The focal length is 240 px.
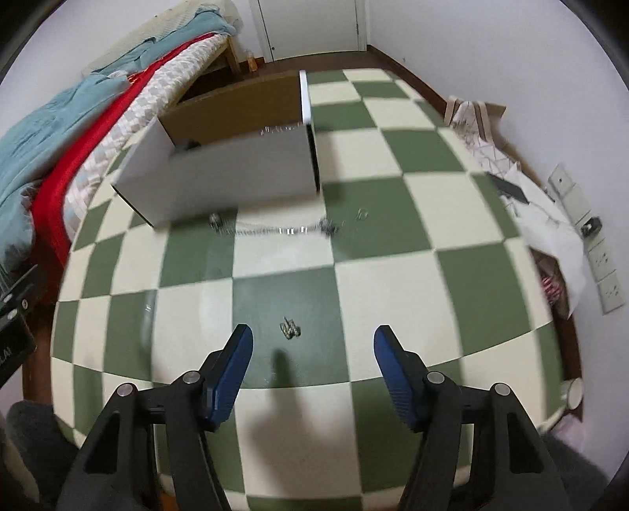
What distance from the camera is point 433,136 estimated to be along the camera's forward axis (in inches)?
8.95

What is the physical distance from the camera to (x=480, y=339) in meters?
0.14

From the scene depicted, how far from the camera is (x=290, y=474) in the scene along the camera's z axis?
11.3 centimetres

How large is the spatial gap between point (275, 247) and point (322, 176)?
8.3cm

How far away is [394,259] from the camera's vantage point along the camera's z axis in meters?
0.17

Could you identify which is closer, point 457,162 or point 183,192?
point 183,192

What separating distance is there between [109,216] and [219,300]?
247 mm

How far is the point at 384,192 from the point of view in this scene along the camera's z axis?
196mm

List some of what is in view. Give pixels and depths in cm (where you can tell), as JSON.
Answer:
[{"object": "tiny ring", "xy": [361, 214]}, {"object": "thin silver chain", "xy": [271, 228]}, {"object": "white cardboard box", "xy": [236, 173], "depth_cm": 17.2}, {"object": "checkered counter", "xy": [393, 299], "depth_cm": 15.7}, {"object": "small metal trinket", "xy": [290, 329], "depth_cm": 15.6}]

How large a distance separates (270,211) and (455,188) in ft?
0.57

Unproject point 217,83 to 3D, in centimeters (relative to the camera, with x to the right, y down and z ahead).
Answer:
(-82.2, -158.7, 152.1)

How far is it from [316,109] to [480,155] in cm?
57.0

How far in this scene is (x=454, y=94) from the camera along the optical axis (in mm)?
801

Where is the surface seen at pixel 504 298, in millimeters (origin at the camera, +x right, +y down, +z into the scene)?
(148, 24, 143)

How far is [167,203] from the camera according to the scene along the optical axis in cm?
18.8

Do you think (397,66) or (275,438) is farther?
(397,66)

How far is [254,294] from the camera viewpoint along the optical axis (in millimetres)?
170

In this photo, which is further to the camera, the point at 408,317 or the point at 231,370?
the point at 408,317
